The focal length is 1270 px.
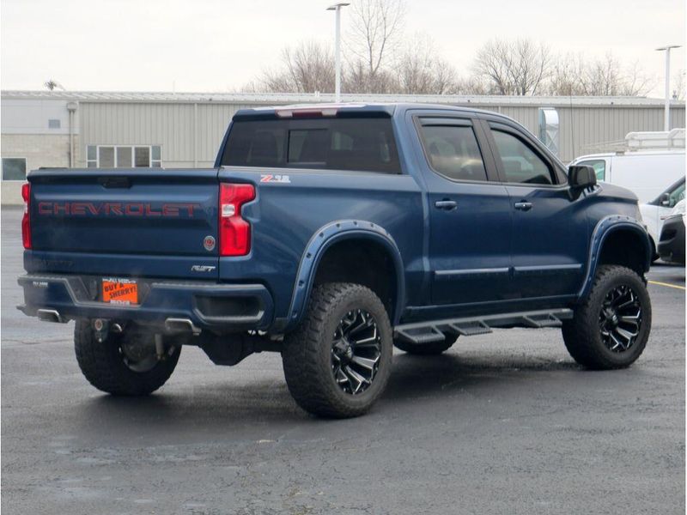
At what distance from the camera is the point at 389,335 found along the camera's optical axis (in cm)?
821

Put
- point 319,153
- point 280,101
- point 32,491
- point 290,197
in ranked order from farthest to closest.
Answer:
point 280,101, point 319,153, point 290,197, point 32,491

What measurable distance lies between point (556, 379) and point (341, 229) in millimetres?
2633

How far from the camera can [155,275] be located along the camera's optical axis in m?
7.54

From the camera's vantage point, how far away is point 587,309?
9.95 meters

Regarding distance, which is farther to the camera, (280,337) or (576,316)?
(576,316)

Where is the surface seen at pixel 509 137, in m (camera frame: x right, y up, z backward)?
(1.27, 0.92, -9.70)

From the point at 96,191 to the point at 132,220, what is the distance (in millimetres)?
366

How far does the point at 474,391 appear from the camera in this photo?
9.02m

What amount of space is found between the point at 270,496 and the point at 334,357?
2088 millimetres

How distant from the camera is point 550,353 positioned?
11.1 metres

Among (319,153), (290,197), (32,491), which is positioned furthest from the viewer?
(319,153)

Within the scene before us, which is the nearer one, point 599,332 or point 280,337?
point 280,337

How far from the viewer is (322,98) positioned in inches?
2138

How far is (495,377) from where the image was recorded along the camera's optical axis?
9719 millimetres

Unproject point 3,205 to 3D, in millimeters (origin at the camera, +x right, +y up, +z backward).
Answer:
(-15094, 2309, -56406)

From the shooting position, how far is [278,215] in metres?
7.47

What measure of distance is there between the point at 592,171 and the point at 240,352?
341 cm

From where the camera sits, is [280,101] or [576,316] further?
[280,101]

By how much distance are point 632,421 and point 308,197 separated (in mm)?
2411

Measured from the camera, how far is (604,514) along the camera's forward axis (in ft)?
18.2

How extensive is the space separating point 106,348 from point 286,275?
178 cm

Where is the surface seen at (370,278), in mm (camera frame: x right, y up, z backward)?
(182, -141, -8531)
